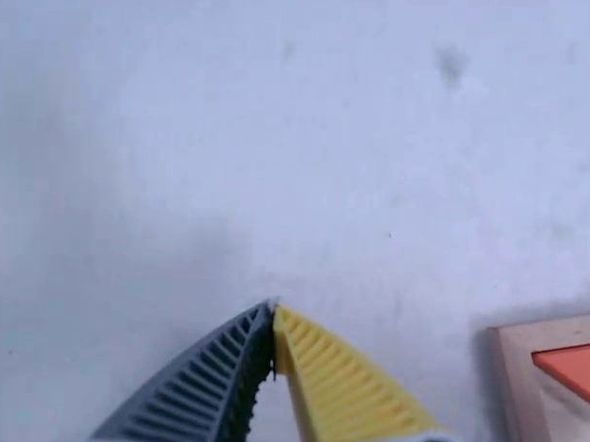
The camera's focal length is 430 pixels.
Q1. camera to the white table at (x=276, y=136) distance pls
Report lengths in m.
A1. 0.17 m

Q2. At what distance from the camera does the point at (x=462, y=358) appear? Report lengths in m.
A2. 0.16 m

Q3. Work out how far the point at (x=375, y=351) is from the camera's viewpoint. Report lengths in m.
A3. 0.16 m

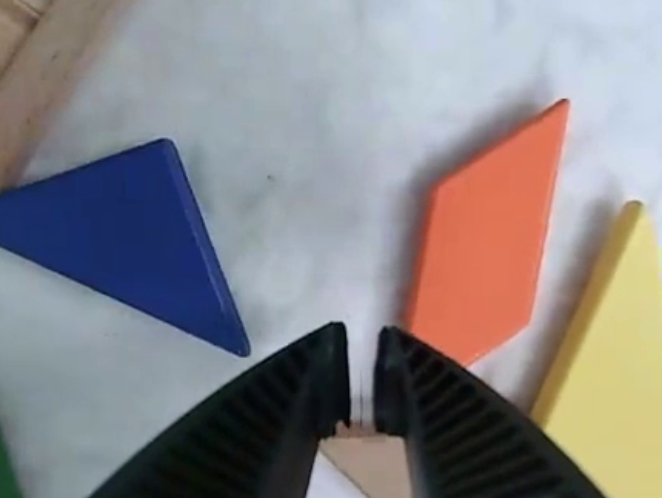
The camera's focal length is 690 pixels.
Q4. camera to the blue triangle at (x=114, y=233) distance pls
Report lengths in m.
A4. 0.14 m

Q5. At what distance from the camera does the orange parallelogram at (x=485, y=239) appear? Report lengths in m.
A5. 0.15 m

Q6. Work out how far the yellow triangle at (x=655, y=417) is from the camera's viewpoint. Report lengths in m.
A6. 0.15 m

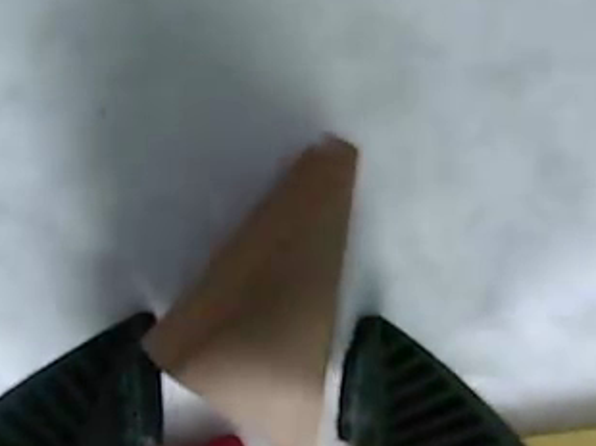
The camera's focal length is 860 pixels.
Q7. camera to the brown triangle at (x=273, y=279) distance pls
Report lengths in m.
A7. 0.11 m

Q8. At what distance from the camera does the point at (x=164, y=0) appear? Report lengths in m.
A8. 0.09 m

Q9. Work out how far the point at (x=2, y=27) is from the camera's viewpoint. Report lengths in m.
A9. 0.09 m

